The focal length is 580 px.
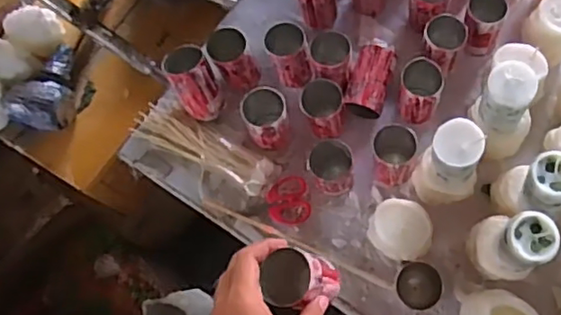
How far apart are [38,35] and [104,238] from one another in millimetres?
612

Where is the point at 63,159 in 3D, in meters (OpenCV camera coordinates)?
(-0.292, -0.001, 0.868)

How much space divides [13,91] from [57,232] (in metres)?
0.553

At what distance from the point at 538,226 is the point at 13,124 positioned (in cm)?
72.7

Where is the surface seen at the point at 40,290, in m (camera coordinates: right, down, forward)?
(-0.491, 0.274, 1.347)

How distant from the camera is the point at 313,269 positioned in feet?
1.776

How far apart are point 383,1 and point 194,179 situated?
1.180 ft

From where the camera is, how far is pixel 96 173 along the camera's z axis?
0.856 m

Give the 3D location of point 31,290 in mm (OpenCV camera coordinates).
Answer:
(-507, 272, 1342)

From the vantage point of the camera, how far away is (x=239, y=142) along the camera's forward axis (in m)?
0.795

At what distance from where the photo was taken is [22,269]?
132.7cm

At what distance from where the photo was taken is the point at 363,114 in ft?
2.478

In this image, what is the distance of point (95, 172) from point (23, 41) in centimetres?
20.4

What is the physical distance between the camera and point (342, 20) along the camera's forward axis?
819 millimetres

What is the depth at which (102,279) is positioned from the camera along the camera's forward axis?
1364mm

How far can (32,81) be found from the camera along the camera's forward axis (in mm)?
861

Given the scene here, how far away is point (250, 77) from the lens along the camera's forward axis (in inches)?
30.84
